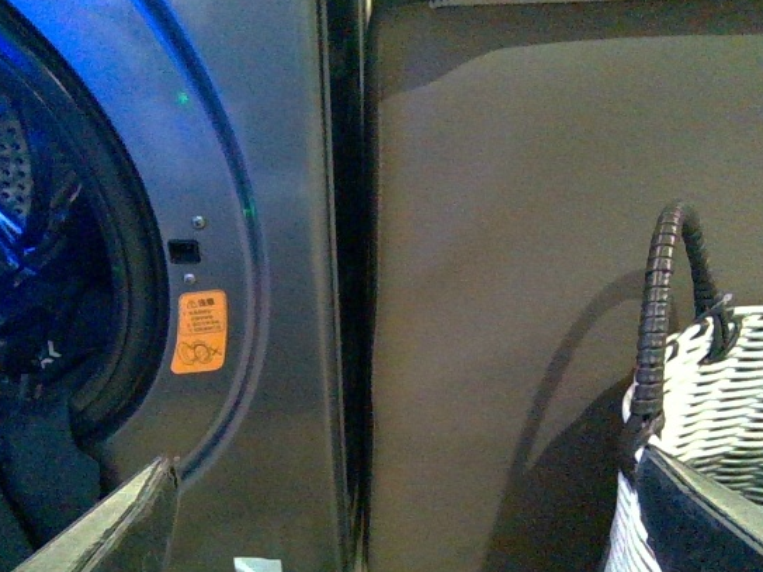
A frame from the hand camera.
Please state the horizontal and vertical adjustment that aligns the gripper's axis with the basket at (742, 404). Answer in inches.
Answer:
right 8.8 in; down 5.0 in
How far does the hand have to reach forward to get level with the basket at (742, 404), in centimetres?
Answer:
~18.9 cm
